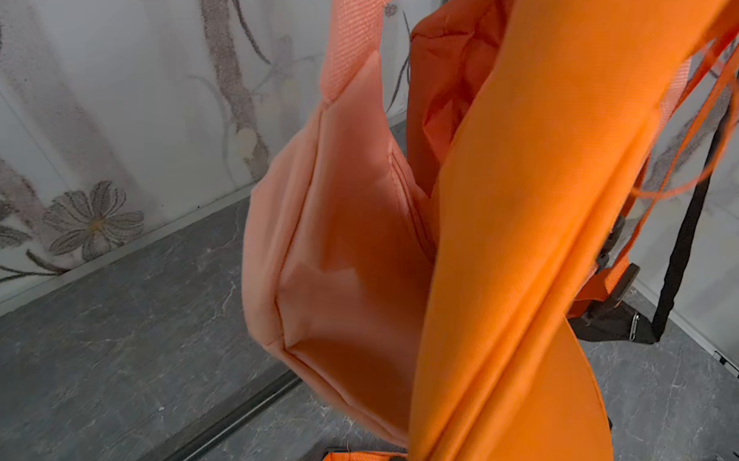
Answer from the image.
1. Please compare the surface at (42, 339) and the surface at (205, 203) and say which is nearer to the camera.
the surface at (42, 339)
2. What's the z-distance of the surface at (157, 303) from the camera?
about 514 mm
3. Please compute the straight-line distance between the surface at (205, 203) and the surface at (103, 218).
about 117 mm
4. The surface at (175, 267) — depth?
about 542 mm
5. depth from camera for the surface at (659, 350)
about 522 mm
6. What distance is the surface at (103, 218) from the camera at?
about 550 mm
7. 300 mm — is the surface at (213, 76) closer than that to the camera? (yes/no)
no
